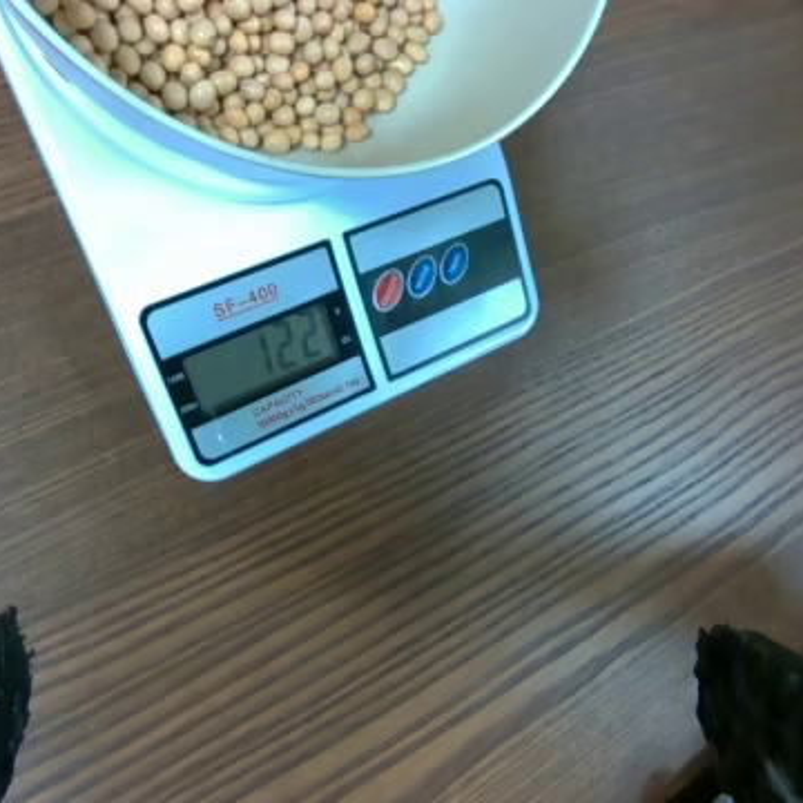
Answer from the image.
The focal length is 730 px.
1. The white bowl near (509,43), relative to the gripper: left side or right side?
Right
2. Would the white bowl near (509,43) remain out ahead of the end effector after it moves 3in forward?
Yes
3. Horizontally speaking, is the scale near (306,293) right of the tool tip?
No
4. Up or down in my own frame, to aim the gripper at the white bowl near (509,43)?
Up
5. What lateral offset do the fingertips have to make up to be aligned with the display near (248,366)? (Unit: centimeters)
Left: 4.4cm
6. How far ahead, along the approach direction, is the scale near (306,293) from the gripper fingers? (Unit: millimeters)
164mm
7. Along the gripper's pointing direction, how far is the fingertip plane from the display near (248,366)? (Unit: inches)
5.9in
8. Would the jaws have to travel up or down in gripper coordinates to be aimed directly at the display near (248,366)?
Down
